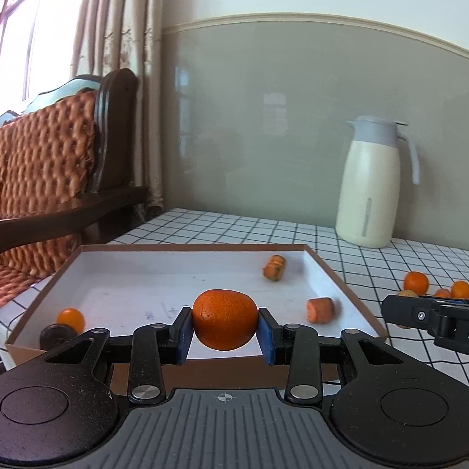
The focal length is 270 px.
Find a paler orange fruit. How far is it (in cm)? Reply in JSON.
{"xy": [224, 316], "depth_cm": 13.1}
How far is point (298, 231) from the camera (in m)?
0.581
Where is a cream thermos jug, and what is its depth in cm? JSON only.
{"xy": [370, 181], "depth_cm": 46.1}
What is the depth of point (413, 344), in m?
0.238
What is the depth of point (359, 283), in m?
0.374
